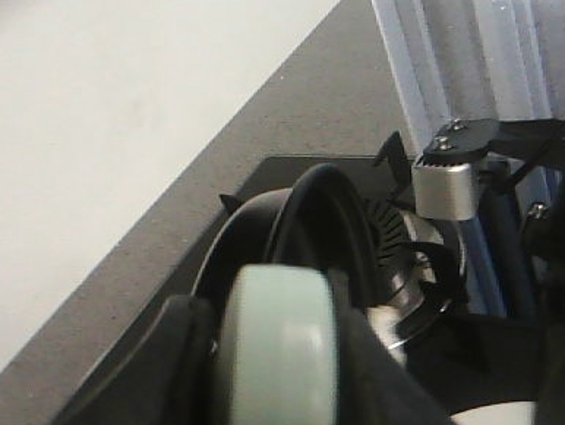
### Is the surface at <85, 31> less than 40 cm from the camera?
Nope.

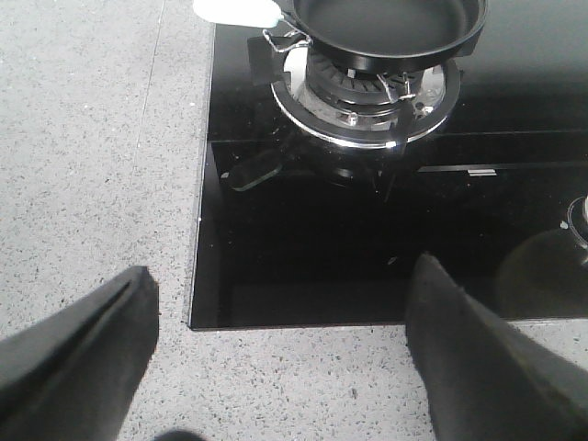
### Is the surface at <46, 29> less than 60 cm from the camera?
Yep.

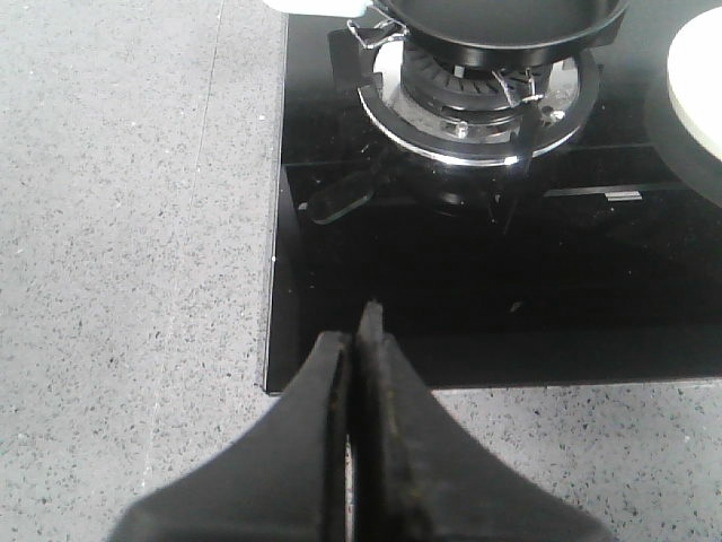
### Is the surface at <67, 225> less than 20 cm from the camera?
Nope.

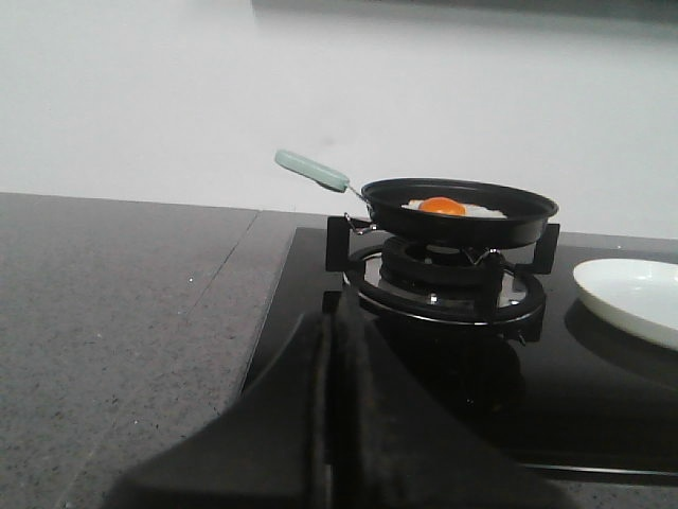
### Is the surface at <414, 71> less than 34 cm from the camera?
Nope.

